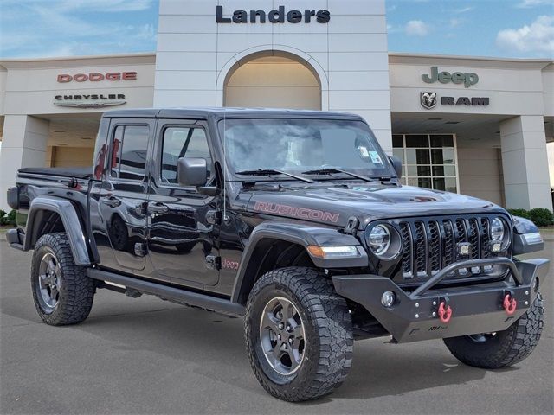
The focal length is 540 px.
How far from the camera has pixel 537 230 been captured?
421 centimetres

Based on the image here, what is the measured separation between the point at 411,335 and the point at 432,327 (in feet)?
0.46

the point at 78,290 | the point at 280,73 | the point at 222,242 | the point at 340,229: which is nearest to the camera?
the point at 340,229

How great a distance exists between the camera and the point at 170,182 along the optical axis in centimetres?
484

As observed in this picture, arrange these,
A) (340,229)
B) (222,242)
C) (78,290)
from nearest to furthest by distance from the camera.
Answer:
(340,229), (222,242), (78,290)

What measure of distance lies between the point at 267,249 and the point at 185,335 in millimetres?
2153

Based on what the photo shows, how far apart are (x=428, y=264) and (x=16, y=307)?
5.79 metres

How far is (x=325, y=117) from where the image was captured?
5.04 metres

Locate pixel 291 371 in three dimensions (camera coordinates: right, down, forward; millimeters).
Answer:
(95, 1088, 3615)

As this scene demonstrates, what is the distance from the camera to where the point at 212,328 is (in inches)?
234

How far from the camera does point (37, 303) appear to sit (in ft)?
20.4

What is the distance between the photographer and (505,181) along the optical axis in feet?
90.3

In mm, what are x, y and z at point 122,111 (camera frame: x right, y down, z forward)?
(-1614, -1008, 5691)

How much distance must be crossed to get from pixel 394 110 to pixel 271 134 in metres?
21.9

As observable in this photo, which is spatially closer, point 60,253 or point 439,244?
point 439,244

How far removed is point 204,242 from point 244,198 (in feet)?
1.76

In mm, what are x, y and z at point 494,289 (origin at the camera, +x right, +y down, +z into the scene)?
(1444, 543, 3615)

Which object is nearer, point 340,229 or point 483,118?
point 340,229

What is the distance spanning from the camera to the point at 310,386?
340cm

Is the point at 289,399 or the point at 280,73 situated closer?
the point at 289,399

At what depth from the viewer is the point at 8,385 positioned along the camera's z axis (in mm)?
4051

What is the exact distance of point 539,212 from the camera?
938 inches

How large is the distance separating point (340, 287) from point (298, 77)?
23.0 metres
